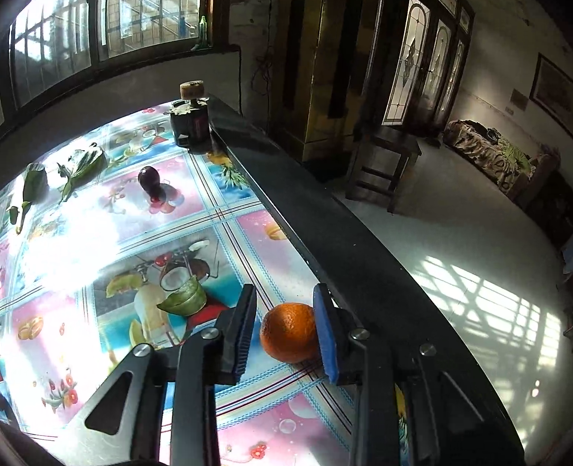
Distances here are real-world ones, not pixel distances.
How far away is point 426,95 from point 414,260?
7.750ft

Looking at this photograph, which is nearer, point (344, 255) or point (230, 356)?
point (230, 356)

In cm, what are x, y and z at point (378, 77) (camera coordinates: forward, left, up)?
(159.3, -83.9, 140.2)

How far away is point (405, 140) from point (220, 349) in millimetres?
1419

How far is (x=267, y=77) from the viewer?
1.10m

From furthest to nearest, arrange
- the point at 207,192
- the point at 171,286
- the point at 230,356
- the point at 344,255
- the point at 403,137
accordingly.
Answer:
the point at 403,137, the point at 207,192, the point at 344,255, the point at 171,286, the point at 230,356

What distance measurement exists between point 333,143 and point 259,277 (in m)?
1.34

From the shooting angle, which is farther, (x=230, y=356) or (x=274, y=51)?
(x=274, y=51)

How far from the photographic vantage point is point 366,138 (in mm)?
1133

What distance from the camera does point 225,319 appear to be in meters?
0.09

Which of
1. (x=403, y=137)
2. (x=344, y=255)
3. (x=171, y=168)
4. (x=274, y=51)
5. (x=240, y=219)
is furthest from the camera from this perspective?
(x=403, y=137)

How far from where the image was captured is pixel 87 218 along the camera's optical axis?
0.18 m

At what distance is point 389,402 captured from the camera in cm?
4.5

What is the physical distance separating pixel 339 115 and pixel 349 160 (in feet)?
1.26

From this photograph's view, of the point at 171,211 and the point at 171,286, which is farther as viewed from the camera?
the point at 171,211

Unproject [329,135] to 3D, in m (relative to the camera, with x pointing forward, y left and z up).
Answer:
(1.267, -0.256, 0.582)

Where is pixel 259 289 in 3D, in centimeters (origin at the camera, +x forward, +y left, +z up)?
(15.5, 1.8, -3.9)

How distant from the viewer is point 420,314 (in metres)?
0.14

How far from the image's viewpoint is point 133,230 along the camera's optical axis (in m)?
0.18

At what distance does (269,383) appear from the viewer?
113 mm

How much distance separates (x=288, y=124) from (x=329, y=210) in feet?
3.98

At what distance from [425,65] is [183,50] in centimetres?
252.8

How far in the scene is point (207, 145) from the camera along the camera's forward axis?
0.29 m
